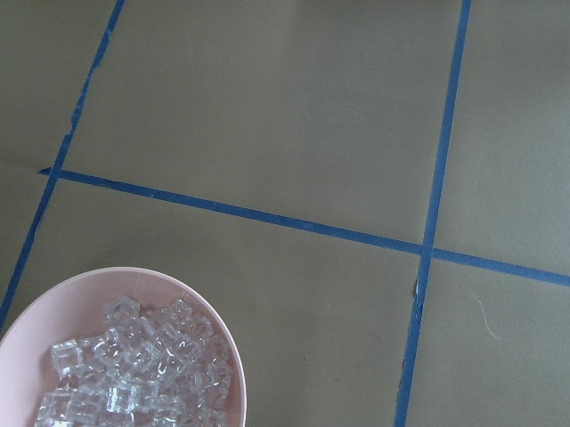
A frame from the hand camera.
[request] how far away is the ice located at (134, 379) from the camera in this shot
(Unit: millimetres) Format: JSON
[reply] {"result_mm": 350}
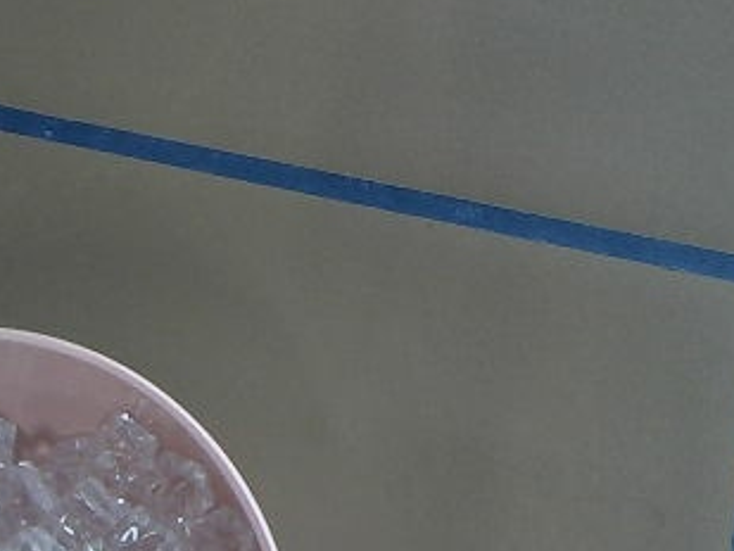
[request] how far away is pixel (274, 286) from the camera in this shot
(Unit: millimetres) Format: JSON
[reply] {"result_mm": 419}
